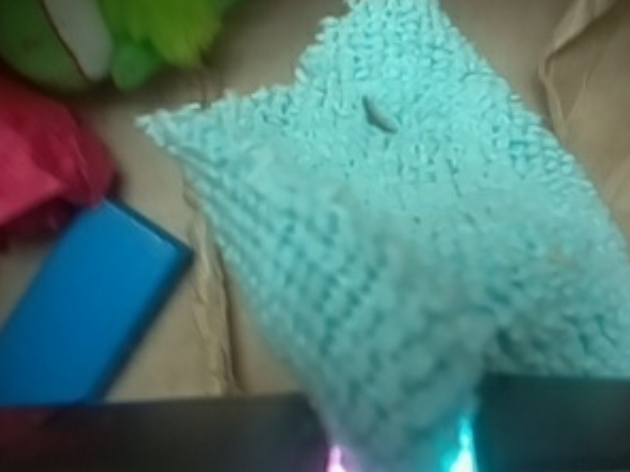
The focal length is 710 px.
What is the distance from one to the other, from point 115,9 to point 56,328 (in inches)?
3.26

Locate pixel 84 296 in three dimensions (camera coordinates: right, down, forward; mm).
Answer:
(-60, 16, 188)

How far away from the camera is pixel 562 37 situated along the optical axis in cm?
18.5

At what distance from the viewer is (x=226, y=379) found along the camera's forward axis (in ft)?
0.651

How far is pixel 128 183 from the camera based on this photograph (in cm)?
20.5

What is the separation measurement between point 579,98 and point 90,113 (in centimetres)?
14.3

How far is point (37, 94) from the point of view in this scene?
0.177 metres

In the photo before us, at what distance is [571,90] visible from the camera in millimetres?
197

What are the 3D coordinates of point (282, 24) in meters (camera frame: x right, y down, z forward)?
(-0.010, -0.063, 0.208)

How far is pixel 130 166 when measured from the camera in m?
0.205

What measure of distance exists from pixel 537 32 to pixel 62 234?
0.496 ft

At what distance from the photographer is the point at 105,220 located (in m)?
0.188

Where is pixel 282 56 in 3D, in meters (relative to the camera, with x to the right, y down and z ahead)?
(-0.010, -0.053, 0.208)

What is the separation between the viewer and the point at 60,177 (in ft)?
0.563

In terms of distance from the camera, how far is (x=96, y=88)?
8.12 inches
